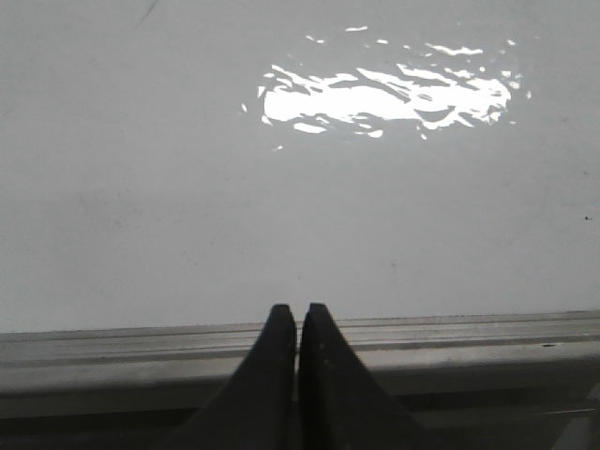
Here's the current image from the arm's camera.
The rail at (112, 352) sits 159 millimetres from the camera.
Judging by eye, the board at (142, 187) is 174 millimetres from the camera.
Point (384, 313) and point (576, 67) differ in depth, and the closer of them is point (384, 313).
As the crow flies, the board at (142, 187) to the rail at (112, 352) is 59 millimetres.
Looking at point (282, 421) and point (108, 384), the one further back is point (108, 384).
